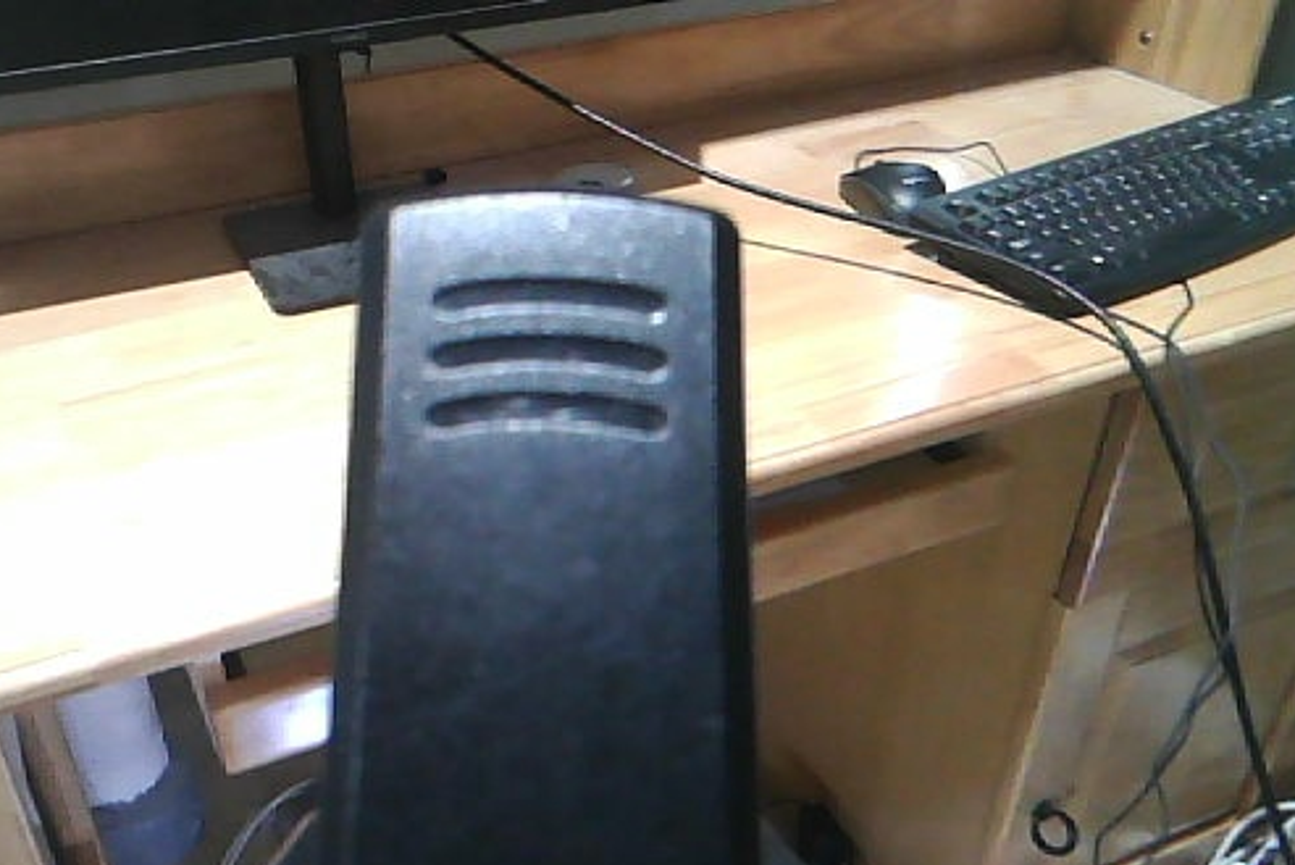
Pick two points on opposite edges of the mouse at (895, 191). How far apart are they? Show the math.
Real size ~ 8.1 cm
Opposite edges: (839, 191), (944, 191)
Size in the image = 944 - 839 = 105 px
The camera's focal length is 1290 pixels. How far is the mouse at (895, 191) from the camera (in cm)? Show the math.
Depth = focal length * real size / size in the image = 1290 * 8.1 / 105 = 99.5 cm
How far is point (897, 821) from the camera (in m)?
1.300
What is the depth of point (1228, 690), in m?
1.164
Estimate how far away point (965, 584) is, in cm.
109.3
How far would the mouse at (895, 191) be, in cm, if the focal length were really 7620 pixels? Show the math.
Depth = focal length * real size / size in the image = 7620 * 8.1 / 105 = 587.8 cm
